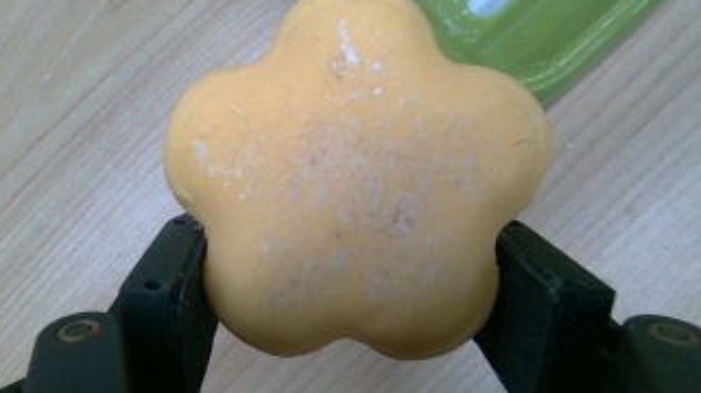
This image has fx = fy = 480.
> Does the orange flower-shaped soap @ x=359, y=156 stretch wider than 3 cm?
yep
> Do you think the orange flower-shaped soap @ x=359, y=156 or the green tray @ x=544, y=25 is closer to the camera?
the orange flower-shaped soap
